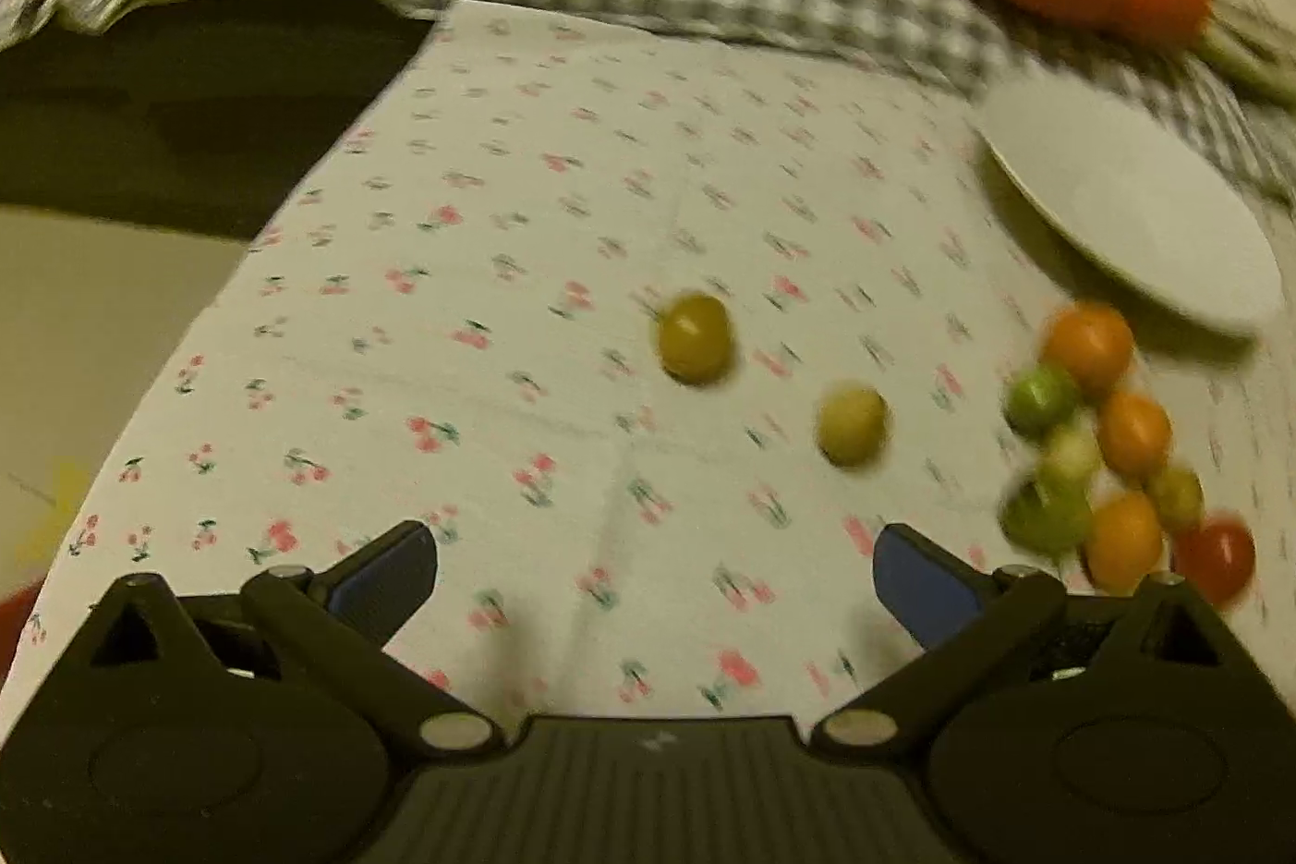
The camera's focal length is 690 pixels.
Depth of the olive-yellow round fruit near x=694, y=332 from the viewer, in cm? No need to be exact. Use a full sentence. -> Looking through the camera, the olive-yellow round fruit near x=694, y=332 is about 24 cm away.
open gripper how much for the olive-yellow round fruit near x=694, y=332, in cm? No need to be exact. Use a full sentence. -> To grasp the olive-yellow round fruit near x=694, y=332, the gripper must open about 3 cm.
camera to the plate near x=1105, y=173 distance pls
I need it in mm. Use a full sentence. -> The camera sees the plate near x=1105, y=173 at a depth of 352 mm.
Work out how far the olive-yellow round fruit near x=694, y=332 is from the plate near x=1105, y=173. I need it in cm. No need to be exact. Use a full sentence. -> The distance of the olive-yellow round fruit near x=694, y=332 from the plate near x=1105, y=173 is about 31 cm.
